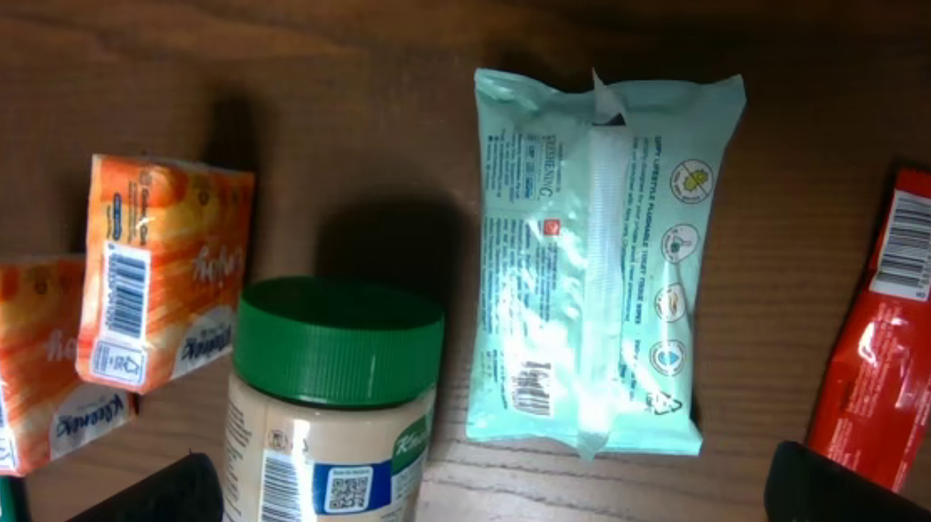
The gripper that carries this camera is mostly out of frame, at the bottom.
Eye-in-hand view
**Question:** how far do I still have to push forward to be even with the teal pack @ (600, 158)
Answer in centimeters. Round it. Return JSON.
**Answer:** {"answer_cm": 9}

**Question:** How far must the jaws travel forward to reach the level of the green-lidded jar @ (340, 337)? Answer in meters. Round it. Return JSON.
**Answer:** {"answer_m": 0.06}

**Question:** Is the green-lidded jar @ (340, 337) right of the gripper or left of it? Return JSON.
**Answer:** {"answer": "left"}

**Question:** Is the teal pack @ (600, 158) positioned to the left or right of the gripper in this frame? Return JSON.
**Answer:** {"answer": "right"}

